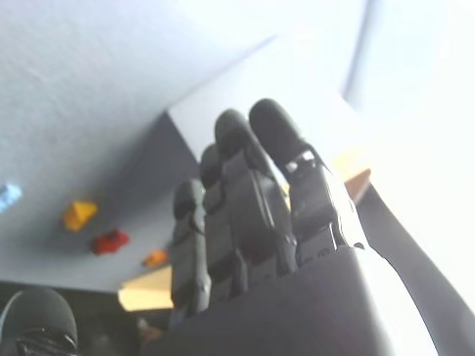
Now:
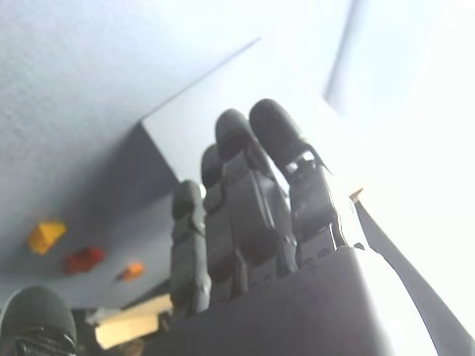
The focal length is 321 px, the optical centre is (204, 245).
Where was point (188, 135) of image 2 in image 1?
[208, 122]
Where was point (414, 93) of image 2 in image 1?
[431, 87]
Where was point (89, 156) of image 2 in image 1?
[120, 141]
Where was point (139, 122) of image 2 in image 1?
[165, 111]
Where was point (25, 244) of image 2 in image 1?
[61, 221]
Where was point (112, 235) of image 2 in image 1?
[137, 218]
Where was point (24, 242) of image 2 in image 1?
[60, 218]
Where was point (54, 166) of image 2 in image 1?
[89, 149]
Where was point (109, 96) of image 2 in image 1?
[139, 85]
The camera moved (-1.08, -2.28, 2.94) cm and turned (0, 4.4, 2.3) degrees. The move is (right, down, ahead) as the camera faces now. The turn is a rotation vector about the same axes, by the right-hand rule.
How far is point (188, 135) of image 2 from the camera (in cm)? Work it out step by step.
Same point in image 1: (208, 122)
Lens distortion: small
With the camera's turn undone = (208, 122) rotated by (0, -4.4, -2.3) degrees = (178, 122)
Shift in y = 122 − 135 = -13 px
Pixels from centre = 122 − 245 = -123 px
Depth = (focal length × move down − pixels from centre × move ahead) / shift = (321 × (-2.28) − (-123) × 2.94) / (-13) = (-731.88 − (-361.62)) / (-13) = -370.26 / (-13) = 28.5 cm
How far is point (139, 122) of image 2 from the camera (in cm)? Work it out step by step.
Same point in image 1: (165, 111)
Lens distortion: small
With the camera's turn undone = (165, 111) rotated by (0, -4.4, -2.3) degrees = (134, 111)
Shift in y = 111 − 122 = -11 px
Pixels from centre = 111 − 245 = -134 px
Depth = (focal length × move down − pixels from centre × move ahead) / shift = (321 × (-2.28) − (-134) × 2.94) / (-11) = (-731.88 − (-393.96)) / (-11) = -337.92 / (-11) = 30.7 cm
